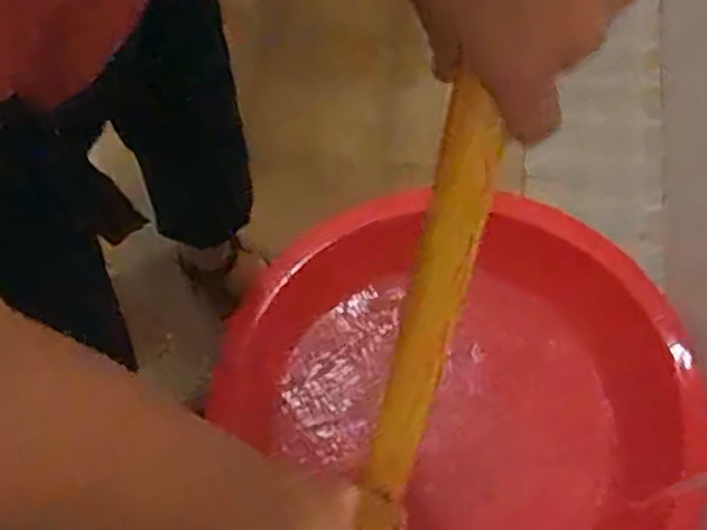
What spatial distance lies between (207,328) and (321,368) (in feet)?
0.656

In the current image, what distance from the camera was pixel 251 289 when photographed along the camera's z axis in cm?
127.6

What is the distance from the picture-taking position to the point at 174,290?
127.9cm

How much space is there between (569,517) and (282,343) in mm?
534

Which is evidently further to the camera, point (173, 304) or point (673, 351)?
point (173, 304)

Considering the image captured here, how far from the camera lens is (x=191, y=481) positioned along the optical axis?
121.3cm

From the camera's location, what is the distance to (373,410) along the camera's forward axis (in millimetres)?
1207

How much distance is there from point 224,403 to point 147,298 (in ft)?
0.698

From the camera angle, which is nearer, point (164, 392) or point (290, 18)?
point (164, 392)

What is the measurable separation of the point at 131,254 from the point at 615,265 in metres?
0.771

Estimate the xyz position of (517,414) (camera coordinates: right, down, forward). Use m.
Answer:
(0.265, 0.243, 1.223)

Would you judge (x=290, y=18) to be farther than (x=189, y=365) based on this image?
Yes

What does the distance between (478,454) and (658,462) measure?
0.909ft

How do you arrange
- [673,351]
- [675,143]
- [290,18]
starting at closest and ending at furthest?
1. [673,351]
2. [675,143]
3. [290,18]

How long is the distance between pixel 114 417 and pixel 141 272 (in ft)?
0.780

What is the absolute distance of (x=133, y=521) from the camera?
117.5 cm

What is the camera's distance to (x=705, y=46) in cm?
127.0

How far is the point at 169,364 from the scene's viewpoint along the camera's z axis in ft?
4.153

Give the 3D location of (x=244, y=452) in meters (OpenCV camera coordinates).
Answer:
(-0.175, 0.303, 1.228)

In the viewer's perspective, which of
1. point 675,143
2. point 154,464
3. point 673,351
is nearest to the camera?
point 673,351

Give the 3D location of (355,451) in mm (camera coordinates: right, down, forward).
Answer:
(3, 294, 1190)

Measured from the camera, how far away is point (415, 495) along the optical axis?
1178 mm

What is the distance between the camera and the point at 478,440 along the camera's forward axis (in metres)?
1.227
